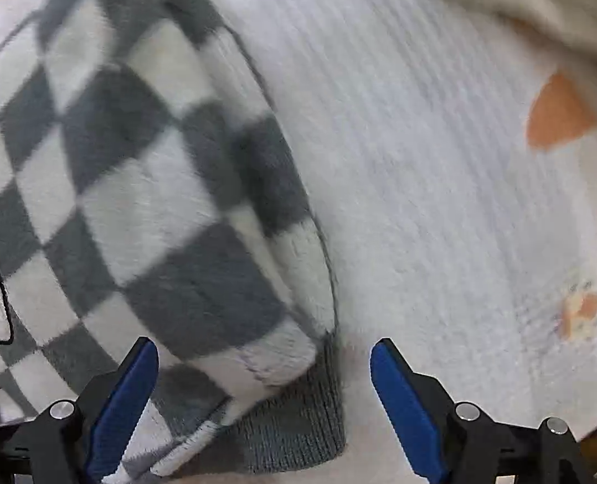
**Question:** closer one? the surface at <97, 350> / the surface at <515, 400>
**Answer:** the surface at <97, 350>

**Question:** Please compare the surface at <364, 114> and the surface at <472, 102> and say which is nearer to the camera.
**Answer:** the surface at <472, 102>

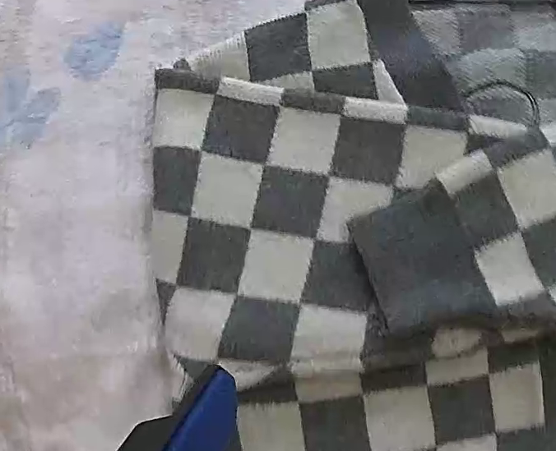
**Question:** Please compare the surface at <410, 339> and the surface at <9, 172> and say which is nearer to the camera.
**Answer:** the surface at <410, 339>

